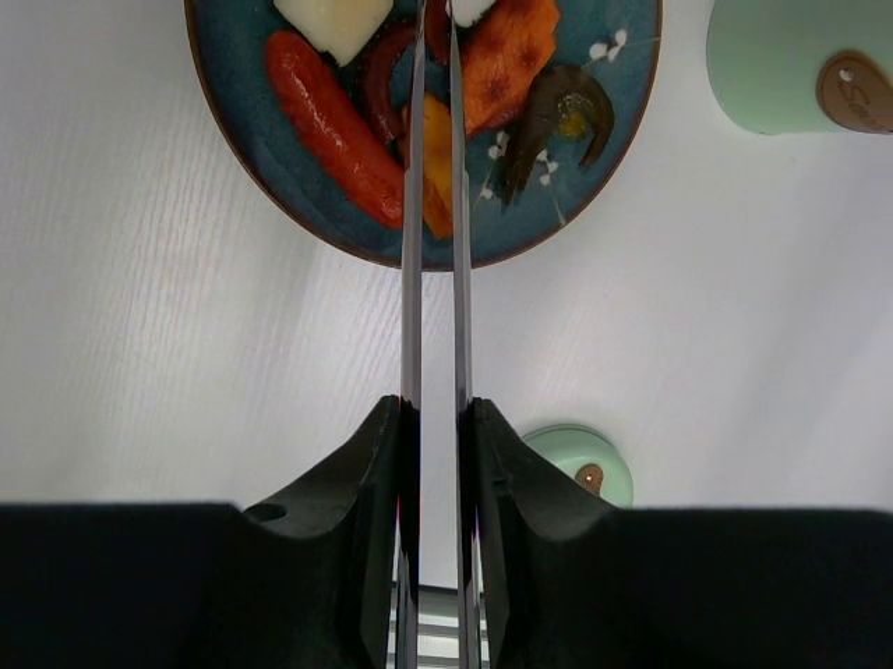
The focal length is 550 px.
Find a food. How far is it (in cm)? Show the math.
Position in the image: (327, 121)
Opposite edges: (309, 150), (358, 115)
Apparent span = sqrt((358 - 309)^2 + (150 - 115)^2) = 60 px
True span ≈ 2.7 cm
Depth = focal length * true span / apparent span = 550 * 2.7 / 60 = 24.8 cm
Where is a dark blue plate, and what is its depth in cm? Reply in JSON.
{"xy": [606, 35], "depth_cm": 26.6}
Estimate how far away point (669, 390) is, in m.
0.375
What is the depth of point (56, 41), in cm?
23.2
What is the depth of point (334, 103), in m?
0.234
